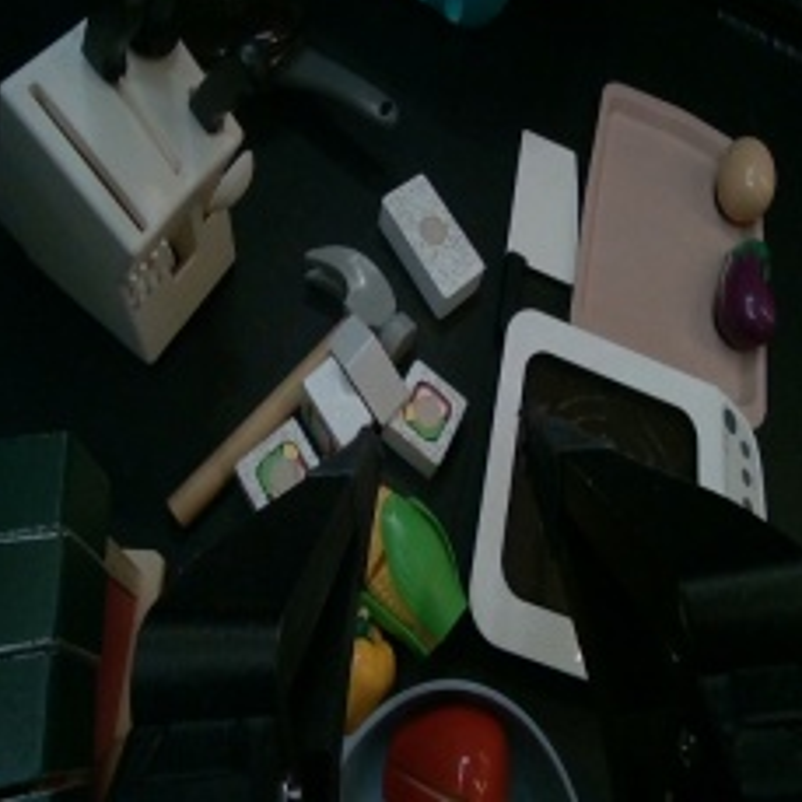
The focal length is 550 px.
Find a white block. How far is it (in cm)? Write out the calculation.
Pixel: (425, 432)
Endpoints: (404, 409), (452, 431)
Apparent size = sqrt((452 - 404)^2 + (431 - 409)^2) = 53 px
True size: about 3.2 cm
Depth = focal length * true size / apparent size = 550 * 3.2 / 53 = 33.2 cm
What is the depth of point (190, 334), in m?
0.357
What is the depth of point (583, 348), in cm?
37.8
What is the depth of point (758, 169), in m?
0.467
